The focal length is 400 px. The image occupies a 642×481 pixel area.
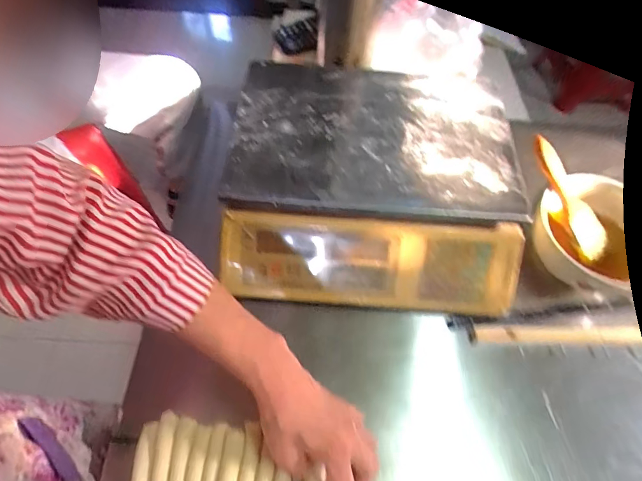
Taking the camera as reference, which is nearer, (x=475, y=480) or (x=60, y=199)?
(x=60, y=199)

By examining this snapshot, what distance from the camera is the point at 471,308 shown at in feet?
1.541

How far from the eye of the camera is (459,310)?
18.67 inches

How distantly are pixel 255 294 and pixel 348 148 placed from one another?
20.4cm

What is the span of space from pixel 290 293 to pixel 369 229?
4.73 inches

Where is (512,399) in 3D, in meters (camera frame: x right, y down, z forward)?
(0.211, 0.175, 0.441)

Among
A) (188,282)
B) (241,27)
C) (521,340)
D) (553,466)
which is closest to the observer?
(188,282)

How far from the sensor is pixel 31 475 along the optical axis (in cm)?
32.0

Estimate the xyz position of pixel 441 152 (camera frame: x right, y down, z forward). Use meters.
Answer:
(0.144, -0.105, 0.479)

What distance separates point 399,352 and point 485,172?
0.742ft

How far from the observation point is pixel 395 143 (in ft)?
1.565

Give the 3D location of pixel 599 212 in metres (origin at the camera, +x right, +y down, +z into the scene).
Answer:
(0.360, -0.036, 0.519)

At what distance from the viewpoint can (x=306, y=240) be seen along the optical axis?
1.472ft

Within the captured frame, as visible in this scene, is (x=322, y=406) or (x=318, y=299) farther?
(x=318, y=299)

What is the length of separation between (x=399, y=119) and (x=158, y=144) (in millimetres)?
1051

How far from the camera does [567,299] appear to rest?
504 mm

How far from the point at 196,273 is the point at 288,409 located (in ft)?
0.449

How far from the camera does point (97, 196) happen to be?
28.8 cm

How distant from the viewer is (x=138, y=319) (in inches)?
12.44

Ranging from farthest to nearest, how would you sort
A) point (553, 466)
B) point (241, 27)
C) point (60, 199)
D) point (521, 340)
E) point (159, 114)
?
point (241, 27) > point (159, 114) > point (521, 340) > point (553, 466) > point (60, 199)

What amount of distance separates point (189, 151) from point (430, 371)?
1.059 m

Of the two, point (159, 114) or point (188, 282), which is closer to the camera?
point (188, 282)

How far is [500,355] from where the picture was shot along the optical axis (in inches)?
17.93
